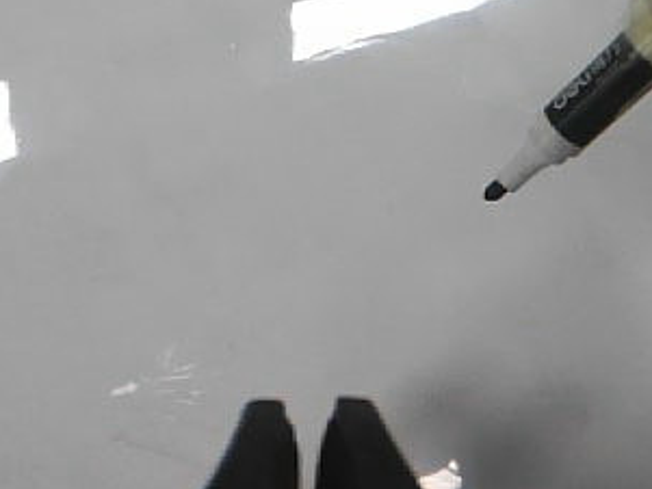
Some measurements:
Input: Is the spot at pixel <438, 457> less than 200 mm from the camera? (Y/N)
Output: N
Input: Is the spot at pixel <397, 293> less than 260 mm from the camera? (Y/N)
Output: N
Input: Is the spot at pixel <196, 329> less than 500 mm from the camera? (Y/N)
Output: Y
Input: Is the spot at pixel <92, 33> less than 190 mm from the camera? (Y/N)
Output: N
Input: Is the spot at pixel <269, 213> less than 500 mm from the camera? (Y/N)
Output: Y
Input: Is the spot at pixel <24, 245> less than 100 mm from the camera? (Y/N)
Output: N
